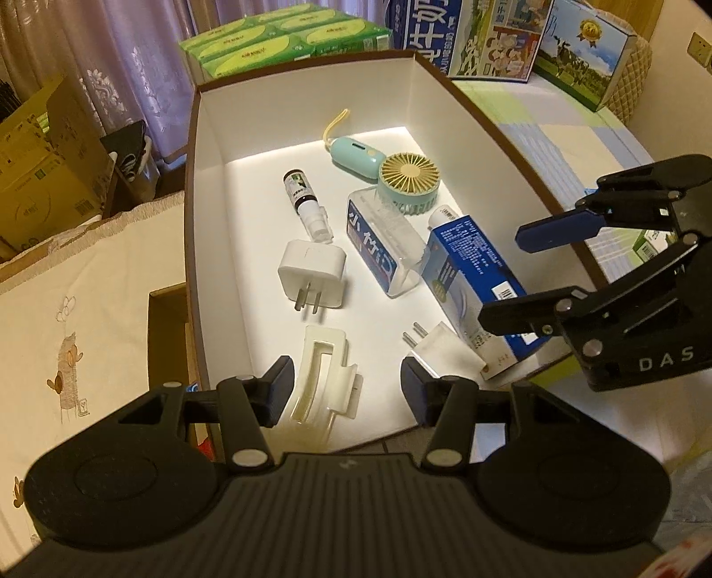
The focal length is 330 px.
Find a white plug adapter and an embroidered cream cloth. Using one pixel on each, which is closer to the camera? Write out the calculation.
White plug adapter: at (310, 270), depth: about 23.7 cm
Embroidered cream cloth: at (75, 311), depth: about 57.8 cm
Depths: 23.7 < 57.8
Closer: white plug adapter
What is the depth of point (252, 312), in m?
0.285
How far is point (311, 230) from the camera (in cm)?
30.9
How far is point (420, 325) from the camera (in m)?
0.281
